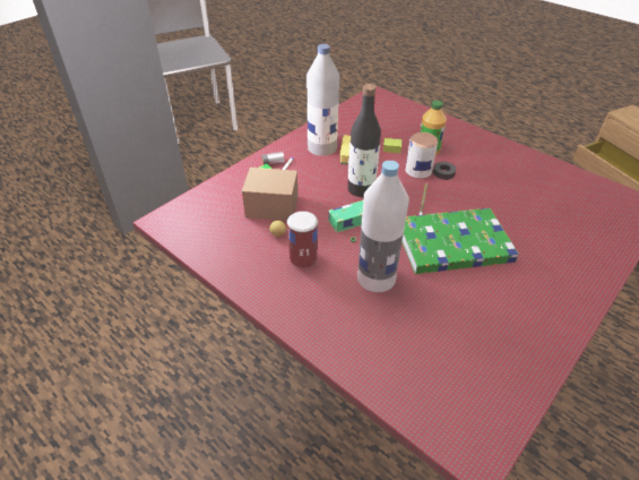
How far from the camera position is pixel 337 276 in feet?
3.808

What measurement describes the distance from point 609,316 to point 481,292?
1.395 metres

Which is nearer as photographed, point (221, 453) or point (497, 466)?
point (497, 466)

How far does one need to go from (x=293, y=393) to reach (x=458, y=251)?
1007 mm

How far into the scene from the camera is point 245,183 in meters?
1.266

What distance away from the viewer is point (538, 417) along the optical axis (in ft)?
3.016

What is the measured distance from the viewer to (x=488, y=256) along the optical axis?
117.3cm

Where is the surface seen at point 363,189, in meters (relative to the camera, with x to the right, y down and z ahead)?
(0.117, -0.134, 1.350)

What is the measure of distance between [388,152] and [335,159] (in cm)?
16.4

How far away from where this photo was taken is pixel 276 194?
124.0cm

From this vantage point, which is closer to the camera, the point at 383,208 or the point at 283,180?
the point at 383,208

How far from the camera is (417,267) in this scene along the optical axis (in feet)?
3.783

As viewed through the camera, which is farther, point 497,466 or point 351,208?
point 351,208

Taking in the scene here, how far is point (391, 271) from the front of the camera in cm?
109.3

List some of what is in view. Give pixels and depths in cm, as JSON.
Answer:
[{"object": "bottle", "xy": [322, 104], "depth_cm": 139.3}, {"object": "can", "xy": [421, 155], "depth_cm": 137.3}, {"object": "book", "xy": [456, 241], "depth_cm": 120.7}]

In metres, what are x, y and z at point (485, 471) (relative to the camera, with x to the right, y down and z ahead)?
(0.277, 0.386, 0.849)

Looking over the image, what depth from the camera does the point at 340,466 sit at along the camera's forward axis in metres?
1.719

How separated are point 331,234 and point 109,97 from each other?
137.8 centimetres
